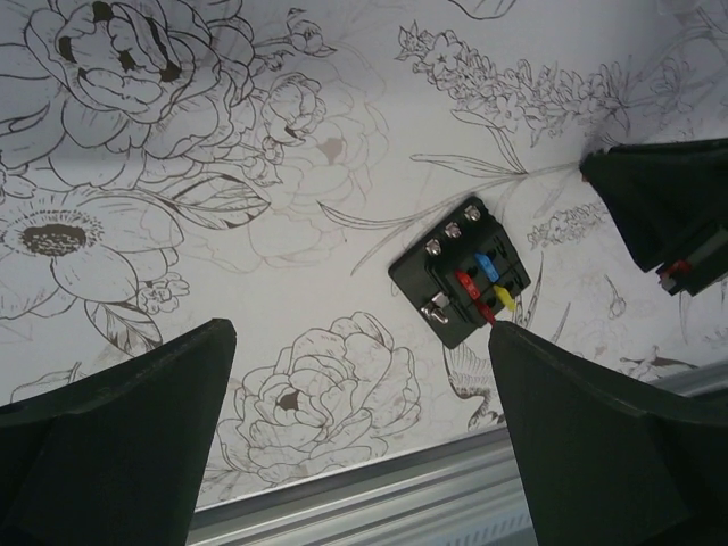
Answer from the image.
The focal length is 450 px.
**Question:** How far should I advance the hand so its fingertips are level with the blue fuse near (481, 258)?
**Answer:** 8.6 cm.

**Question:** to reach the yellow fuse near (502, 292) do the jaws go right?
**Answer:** Yes.

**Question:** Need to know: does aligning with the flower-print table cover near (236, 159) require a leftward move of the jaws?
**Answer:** Yes.

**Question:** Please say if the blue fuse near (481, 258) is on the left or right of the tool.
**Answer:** Right.

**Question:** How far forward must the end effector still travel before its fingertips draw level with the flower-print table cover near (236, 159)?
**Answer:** 9.0 cm.

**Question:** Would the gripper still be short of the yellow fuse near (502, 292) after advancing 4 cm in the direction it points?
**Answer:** Yes.

